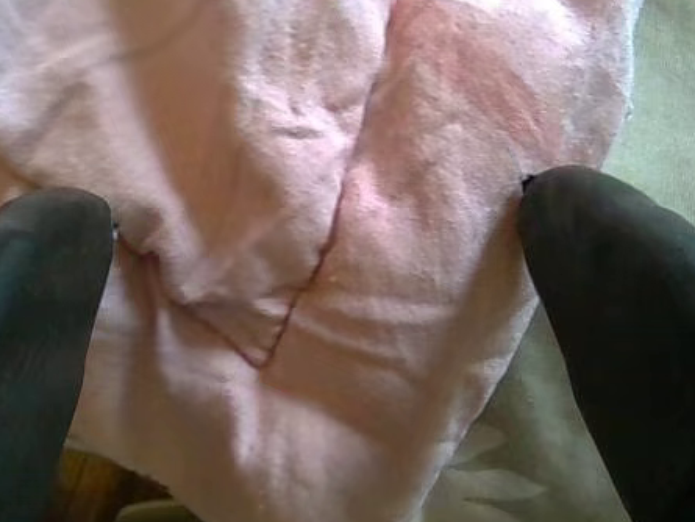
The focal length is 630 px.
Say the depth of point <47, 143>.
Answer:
94 mm
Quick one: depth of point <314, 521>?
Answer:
109 mm
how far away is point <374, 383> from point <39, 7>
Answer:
79 mm
